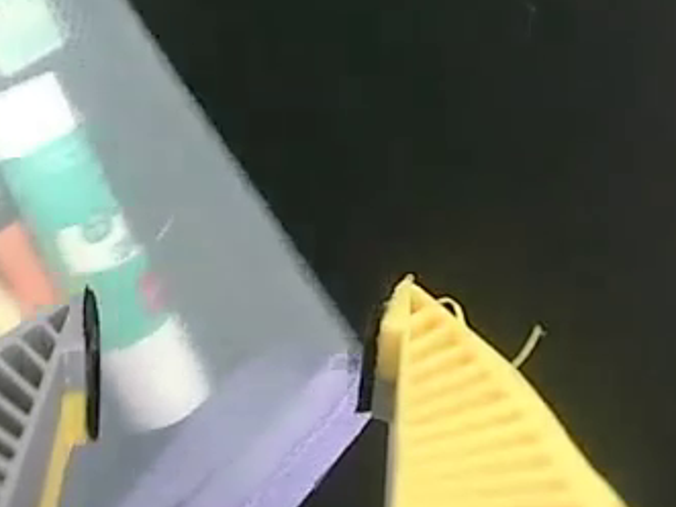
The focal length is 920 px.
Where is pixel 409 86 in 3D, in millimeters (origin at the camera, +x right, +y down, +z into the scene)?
(26, -61, 338)

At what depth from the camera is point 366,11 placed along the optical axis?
0.330 m

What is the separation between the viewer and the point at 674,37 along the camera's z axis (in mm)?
445

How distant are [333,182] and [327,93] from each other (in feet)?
0.103

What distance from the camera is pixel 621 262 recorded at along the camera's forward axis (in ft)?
1.313

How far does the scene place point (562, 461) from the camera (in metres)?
0.101

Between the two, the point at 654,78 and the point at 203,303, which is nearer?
the point at 203,303

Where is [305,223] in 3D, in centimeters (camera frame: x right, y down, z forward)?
(-1.1, -1.0, 30.2)

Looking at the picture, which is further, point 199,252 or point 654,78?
point 654,78

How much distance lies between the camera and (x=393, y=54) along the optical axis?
335 mm

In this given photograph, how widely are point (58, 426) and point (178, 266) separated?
160 millimetres

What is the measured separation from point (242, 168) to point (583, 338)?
0.538ft

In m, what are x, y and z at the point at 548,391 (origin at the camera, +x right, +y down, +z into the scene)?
(0.077, 0.051, 0.365)

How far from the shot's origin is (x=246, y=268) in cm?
28.6

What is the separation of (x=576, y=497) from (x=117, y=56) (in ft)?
0.688

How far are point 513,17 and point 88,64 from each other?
18.9 centimetres

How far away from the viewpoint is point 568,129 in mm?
389

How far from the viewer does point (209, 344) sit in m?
0.275

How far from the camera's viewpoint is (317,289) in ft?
0.991

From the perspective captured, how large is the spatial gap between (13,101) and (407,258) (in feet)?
0.481
